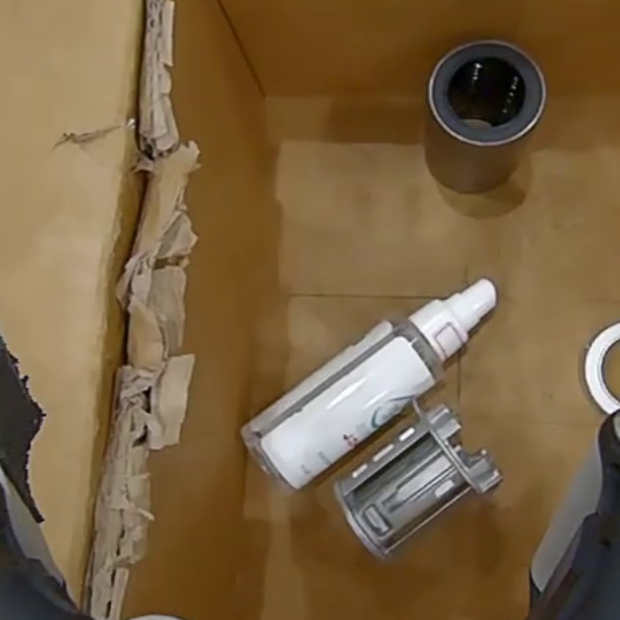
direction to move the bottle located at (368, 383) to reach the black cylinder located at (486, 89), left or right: right
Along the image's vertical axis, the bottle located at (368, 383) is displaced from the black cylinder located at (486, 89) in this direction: down.
